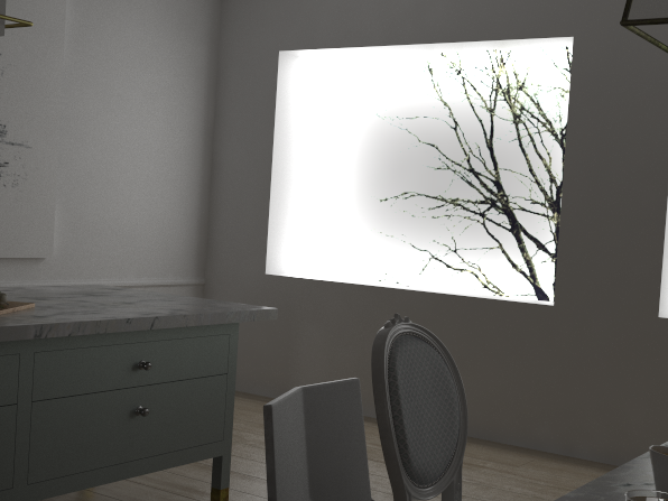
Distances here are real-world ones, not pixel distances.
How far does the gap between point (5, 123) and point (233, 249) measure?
62.4 inches

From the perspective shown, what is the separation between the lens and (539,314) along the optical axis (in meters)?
4.70

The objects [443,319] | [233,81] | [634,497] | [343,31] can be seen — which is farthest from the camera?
[233,81]

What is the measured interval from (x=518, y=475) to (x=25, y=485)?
7.35 ft

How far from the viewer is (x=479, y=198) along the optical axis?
5.33 m

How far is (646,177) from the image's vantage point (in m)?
4.41

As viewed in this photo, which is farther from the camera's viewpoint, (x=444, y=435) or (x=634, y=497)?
(x=444, y=435)

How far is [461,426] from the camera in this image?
2.31 meters

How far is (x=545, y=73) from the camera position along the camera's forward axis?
513 centimetres

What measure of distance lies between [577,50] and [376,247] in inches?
66.3

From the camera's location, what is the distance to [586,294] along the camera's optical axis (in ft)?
15.0

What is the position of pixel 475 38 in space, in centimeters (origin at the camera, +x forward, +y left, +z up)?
(490, -70, 105)

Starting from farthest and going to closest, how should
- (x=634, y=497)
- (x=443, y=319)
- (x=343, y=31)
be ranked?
1. (x=343, y=31)
2. (x=443, y=319)
3. (x=634, y=497)

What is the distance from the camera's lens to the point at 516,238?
17.1ft

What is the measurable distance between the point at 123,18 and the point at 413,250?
1.99 meters

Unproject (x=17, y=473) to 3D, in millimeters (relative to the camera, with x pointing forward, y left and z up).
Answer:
(2604, 825, -582)

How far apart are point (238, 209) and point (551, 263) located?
72.1 inches

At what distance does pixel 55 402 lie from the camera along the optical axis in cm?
269

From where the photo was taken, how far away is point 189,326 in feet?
10.2

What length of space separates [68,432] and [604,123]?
2867 millimetres

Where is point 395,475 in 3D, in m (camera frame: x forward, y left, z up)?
(2.07, -0.13, -0.47)

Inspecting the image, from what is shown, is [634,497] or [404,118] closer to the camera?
[634,497]
